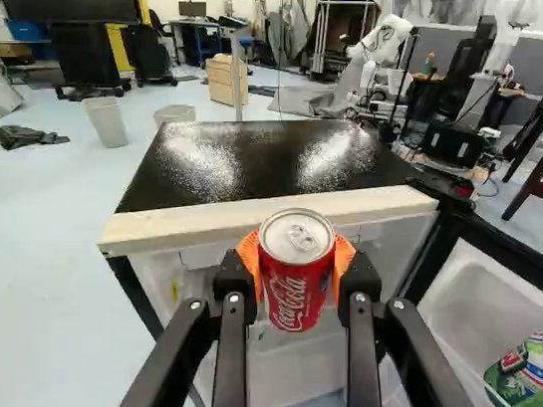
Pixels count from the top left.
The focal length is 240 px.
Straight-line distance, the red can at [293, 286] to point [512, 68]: 3.30 m.
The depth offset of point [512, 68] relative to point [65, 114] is -1.12 m.
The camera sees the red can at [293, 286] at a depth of 0.16 m.
